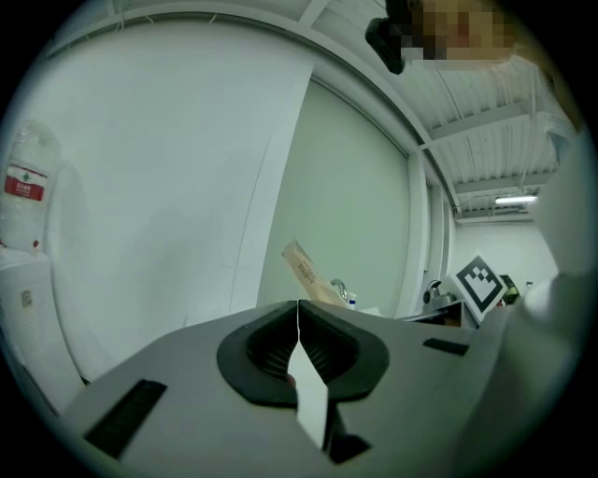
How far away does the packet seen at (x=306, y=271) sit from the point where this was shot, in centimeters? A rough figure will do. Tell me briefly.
Relative to the camera, the packet seen at (x=306, y=271) sits at a depth of 21 centimeters.

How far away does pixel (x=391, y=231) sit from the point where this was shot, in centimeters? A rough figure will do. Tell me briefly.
Relative to the camera, pixel (x=391, y=231) sits at a depth of 118 centimeters.

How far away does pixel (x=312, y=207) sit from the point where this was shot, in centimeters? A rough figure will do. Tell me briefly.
Relative to the camera, pixel (x=312, y=207) sits at a depth of 78 centimeters.

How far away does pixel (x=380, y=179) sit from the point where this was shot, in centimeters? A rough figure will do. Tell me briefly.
Relative to the camera, pixel (x=380, y=179) sits at a depth of 113 centimeters.

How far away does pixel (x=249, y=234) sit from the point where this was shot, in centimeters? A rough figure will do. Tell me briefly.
Relative to the camera, pixel (x=249, y=234) sits at a depth of 48 centimeters.

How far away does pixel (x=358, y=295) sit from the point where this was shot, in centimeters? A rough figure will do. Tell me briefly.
Relative to the camera, pixel (x=358, y=295) sits at a depth of 95 centimeters.

